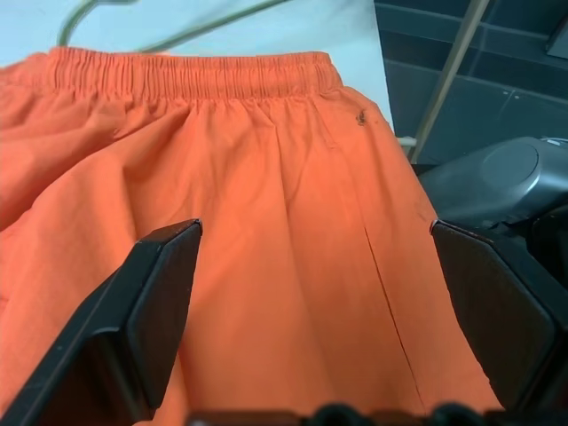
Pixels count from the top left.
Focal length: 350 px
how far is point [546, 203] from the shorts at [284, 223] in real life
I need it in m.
Looks like 0.289 m.
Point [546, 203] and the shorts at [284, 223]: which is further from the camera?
The farther one is point [546, 203].
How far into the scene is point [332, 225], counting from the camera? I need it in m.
About 0.172 m from the camera.
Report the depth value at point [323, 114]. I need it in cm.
It's about 20.9 cm away.
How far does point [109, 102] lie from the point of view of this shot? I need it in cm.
Estimated at 21.0 cm.
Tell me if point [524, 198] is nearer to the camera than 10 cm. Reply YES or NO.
NO
